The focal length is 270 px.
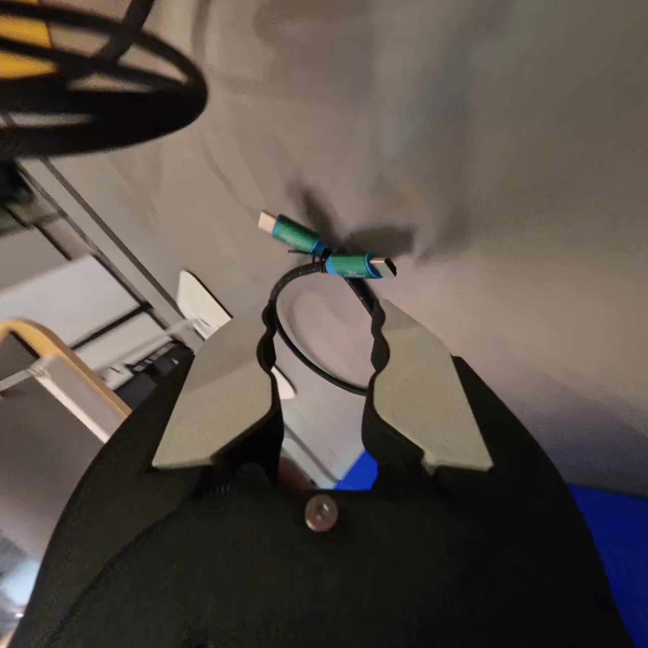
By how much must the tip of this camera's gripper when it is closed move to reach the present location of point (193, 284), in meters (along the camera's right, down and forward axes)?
(-0.174, -0.043, 0.218)

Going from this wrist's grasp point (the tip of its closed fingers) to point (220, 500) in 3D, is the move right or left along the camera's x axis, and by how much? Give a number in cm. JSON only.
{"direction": "left", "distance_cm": 1.9}

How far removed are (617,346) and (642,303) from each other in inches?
0.84

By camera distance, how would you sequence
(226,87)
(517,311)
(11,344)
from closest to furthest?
(517,311) → (226,87) → (11,344)

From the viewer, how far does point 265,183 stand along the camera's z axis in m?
0.176

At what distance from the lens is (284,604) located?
0.129 ft

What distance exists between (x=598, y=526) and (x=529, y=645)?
0.566 feet

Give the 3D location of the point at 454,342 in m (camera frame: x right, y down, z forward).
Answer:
(0.076, 0.011, 0.159)

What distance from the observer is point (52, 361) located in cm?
27.9

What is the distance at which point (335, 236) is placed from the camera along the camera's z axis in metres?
0.167

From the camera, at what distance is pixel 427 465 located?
0.200 feet

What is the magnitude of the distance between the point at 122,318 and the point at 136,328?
2635 mm

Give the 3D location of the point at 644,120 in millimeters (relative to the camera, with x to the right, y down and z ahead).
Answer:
(88, -56, 75)

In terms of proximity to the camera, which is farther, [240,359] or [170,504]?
[240,359]

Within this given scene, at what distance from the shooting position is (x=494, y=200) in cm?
10.7

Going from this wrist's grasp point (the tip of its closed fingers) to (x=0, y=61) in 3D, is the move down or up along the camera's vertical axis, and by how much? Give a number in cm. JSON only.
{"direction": "up", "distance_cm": 20.1}

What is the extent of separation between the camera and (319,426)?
15.97 inches

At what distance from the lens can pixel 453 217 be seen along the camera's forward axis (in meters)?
0.119

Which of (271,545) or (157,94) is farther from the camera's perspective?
(157,94)

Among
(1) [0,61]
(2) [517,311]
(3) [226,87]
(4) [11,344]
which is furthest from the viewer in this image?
(4) [11,344]

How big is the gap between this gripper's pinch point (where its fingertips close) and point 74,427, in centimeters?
34.2

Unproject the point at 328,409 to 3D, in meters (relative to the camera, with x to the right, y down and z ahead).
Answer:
(0.005, 0.109, 0.346)

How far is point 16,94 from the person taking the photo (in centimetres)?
6.9

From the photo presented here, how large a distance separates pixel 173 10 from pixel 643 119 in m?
0.209

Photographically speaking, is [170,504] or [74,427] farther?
[74,427]

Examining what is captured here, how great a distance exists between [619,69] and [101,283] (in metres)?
5.222

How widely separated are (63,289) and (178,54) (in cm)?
512.2
